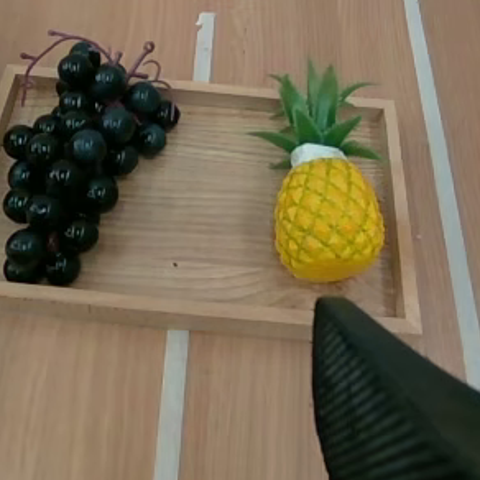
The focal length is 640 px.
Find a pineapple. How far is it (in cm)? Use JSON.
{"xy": [326, 212], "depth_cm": 32.8}
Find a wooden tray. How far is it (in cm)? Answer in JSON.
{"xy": [183, 260], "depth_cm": 37.0}
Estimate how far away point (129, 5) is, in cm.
50.0
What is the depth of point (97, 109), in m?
0.38
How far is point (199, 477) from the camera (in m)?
0.31
